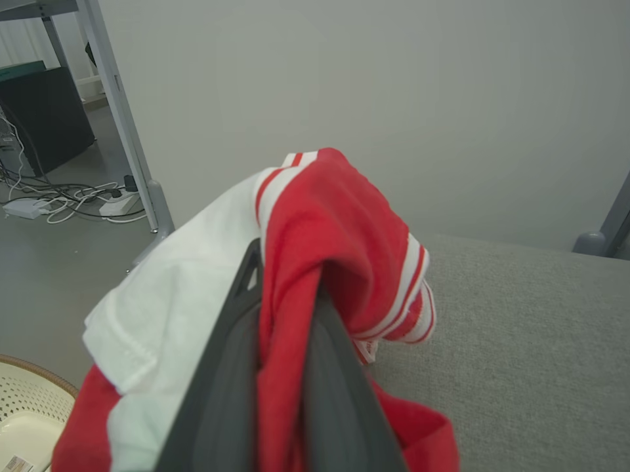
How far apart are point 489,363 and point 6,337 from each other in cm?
92.1

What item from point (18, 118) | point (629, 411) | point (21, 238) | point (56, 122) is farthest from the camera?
point (56, 122)

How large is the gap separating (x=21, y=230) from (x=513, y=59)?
139.6 centimetres

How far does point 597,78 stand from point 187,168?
2.389 feet

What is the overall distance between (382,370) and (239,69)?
57.1 centimetres

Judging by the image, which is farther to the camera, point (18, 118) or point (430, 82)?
point (18, 118)

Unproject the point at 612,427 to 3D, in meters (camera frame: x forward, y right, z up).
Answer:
(0.205, 0.182, -0.117)

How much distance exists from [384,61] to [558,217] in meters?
0.407

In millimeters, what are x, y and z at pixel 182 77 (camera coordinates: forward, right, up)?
(601, -260, 313)

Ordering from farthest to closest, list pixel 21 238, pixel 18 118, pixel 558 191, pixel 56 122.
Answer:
pixel 56 122 > pixel 18 118 > pixel 21 238 > pixel 558 191

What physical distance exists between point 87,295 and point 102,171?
80.1 cm

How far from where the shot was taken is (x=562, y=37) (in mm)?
450

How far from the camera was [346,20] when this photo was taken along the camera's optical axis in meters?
0.511

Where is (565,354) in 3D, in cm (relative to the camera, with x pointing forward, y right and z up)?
(25.1, 18.5, -8.8)

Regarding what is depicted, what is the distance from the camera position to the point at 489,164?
0.576m

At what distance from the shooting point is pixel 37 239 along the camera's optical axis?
3.103 feet

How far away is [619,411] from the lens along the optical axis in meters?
0.213

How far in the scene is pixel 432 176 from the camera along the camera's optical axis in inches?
24.27

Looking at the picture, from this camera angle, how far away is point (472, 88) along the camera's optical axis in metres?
0.518

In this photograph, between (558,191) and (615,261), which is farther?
(558,191)

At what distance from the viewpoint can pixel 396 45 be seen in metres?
0.513

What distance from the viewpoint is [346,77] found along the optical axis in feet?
1.837

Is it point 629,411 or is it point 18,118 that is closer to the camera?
point 629,411
